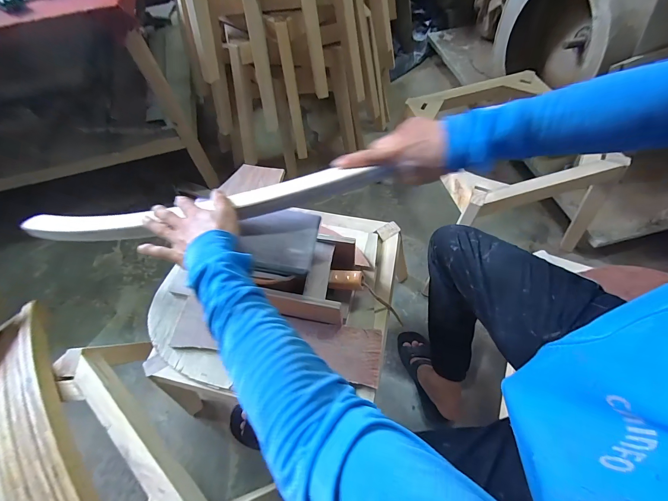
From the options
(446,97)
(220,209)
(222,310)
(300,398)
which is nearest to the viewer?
(300,398)

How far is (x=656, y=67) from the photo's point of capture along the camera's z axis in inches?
12.01

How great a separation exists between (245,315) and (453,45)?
192.7cm

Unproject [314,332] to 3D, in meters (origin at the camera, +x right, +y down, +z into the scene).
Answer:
(-0.038, 0.158, 0.578)

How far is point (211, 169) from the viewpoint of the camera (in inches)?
47.63

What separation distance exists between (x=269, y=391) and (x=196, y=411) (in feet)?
2.655

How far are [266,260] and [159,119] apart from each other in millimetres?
911

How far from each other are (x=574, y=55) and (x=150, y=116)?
158.1cm

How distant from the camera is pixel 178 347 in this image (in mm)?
585

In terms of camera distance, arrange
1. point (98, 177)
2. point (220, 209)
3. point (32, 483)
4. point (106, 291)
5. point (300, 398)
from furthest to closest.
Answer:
point (98, 177) > point (106, 291) > point (32, 483) > point (220, 209) > point (300, 398)

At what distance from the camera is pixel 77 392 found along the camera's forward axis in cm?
58.3

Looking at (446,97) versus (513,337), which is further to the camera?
(446,97)

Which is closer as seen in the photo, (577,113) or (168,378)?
(577,113)

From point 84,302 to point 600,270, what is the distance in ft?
5.174

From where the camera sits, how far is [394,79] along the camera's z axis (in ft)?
5.451

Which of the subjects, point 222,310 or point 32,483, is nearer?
point 222,310

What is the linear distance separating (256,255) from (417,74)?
170.3 cm

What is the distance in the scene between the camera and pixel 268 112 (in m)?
1.011

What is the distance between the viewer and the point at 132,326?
1.054 m

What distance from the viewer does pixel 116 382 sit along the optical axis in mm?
615

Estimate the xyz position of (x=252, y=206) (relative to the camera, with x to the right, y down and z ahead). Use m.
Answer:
(-0.118, -0.064, 0.435)

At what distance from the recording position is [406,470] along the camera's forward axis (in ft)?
0.592

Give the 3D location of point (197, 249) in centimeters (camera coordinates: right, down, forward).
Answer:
(-16.2, -0.1, 35.5)
